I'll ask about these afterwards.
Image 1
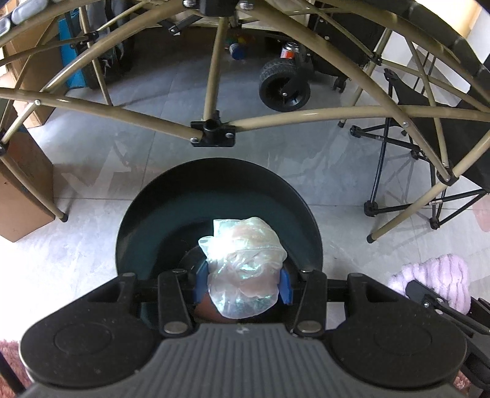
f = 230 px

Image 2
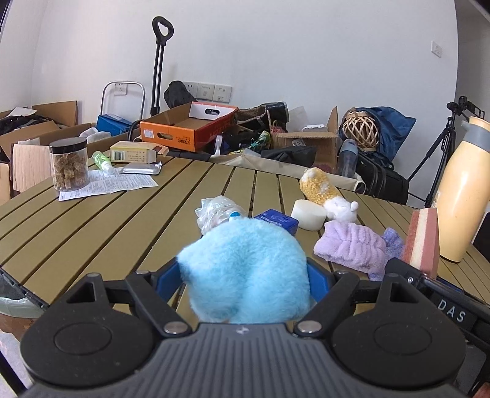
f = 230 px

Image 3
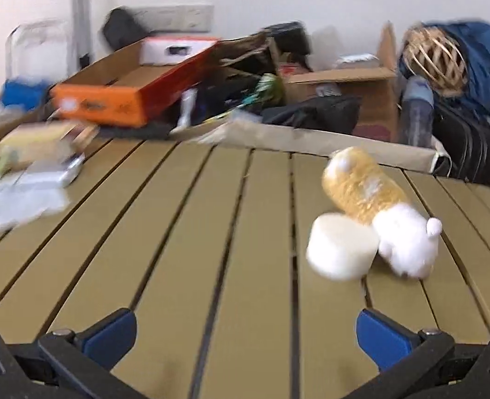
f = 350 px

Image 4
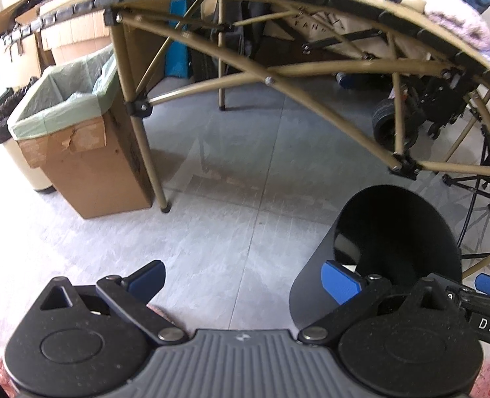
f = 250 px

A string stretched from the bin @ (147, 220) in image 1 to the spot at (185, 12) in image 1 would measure 0.615 metres.
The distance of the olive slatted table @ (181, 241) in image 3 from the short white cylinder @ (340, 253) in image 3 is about 0.144 metres.
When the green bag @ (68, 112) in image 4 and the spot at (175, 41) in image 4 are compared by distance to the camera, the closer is the green bag @ (68, 112) in image 4.
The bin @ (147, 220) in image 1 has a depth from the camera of 0.254 metres.
